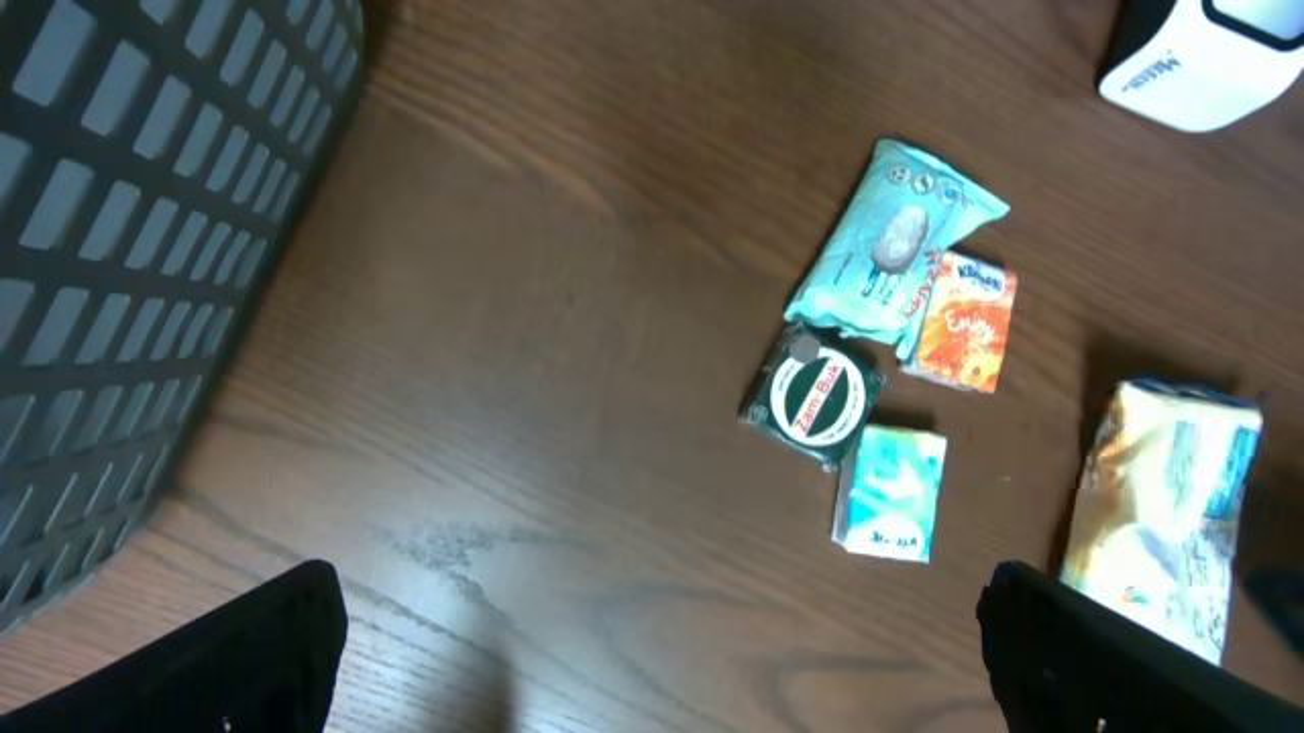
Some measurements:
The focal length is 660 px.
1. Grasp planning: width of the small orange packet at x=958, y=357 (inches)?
1.9in
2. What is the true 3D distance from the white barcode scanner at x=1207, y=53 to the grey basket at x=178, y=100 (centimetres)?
50.6cm
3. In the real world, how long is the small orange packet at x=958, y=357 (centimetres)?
7.2cm
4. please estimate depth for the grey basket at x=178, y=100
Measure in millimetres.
208mm
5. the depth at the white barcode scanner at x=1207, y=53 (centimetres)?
37.6cm
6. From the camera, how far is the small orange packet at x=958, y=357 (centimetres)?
38.0cm
